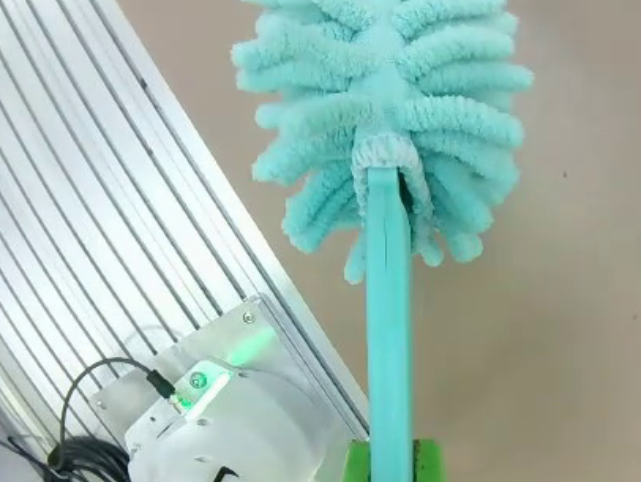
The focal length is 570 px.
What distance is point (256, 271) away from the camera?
0.514m

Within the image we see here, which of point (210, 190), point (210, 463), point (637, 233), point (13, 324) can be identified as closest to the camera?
point (637, 233)

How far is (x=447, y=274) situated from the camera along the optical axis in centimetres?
33.8

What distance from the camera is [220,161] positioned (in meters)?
0.352

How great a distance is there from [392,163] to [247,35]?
0.243m

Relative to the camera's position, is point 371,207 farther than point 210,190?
No

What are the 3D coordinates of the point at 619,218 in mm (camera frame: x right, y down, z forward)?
(178, -17, 309)

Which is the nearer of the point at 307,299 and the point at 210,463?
the point at 307,299

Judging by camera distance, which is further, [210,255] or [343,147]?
[210,255]

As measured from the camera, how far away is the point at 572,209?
0.314 meters

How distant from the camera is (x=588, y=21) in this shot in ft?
0.940

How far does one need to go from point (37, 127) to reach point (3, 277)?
0.577 feet

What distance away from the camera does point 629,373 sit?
1.080ft

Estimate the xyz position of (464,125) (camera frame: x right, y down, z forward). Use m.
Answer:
(0.031, -0.025, 0.118)

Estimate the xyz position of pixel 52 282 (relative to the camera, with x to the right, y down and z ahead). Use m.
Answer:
(-0.286, 0.038, 0.564)

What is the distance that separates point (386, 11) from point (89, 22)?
46.5 cm

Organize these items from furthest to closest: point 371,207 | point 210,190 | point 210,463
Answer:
point 210,190 → point 210,463 → point 371,207

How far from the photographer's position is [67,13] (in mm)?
492

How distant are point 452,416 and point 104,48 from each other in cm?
44.0

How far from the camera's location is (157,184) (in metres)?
0.515

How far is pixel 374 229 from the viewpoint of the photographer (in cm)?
11.9

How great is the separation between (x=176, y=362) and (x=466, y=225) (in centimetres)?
46.3

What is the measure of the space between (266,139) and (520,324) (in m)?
0.193
